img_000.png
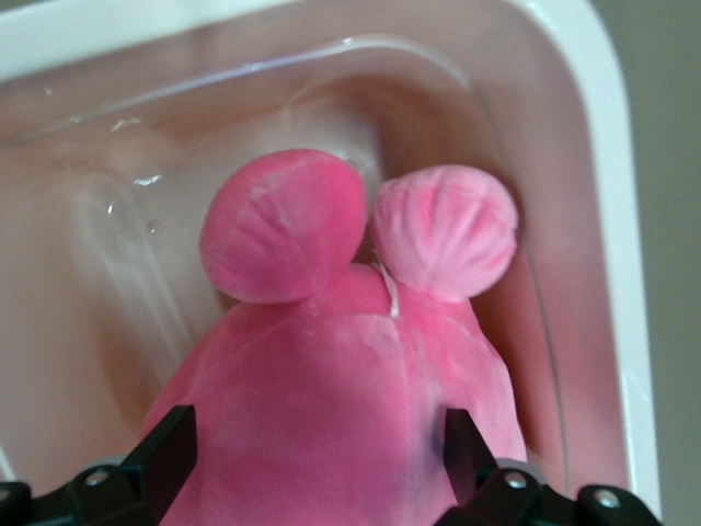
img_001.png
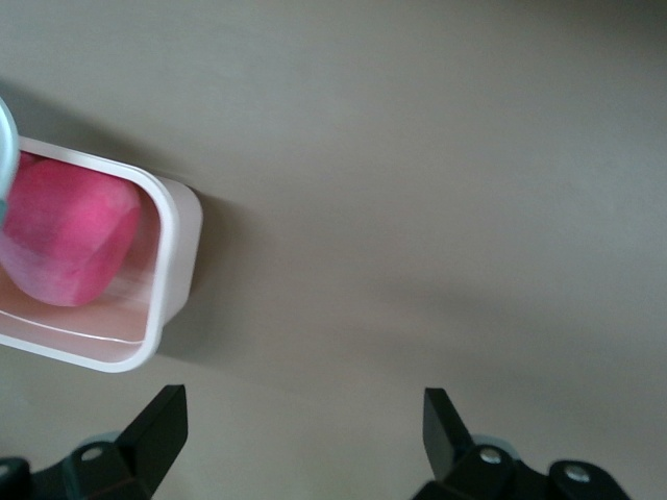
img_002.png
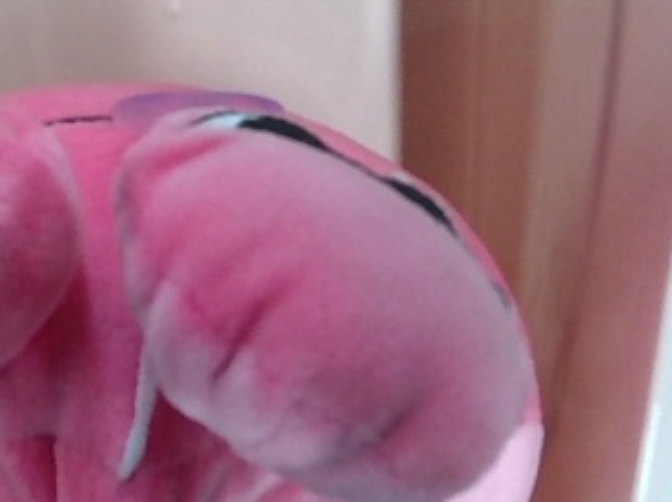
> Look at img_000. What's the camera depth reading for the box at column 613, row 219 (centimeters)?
12.0
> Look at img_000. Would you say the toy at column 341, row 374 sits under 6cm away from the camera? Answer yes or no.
no
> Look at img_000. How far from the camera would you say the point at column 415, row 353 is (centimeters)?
15.4
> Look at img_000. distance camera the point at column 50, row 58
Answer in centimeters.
10.6
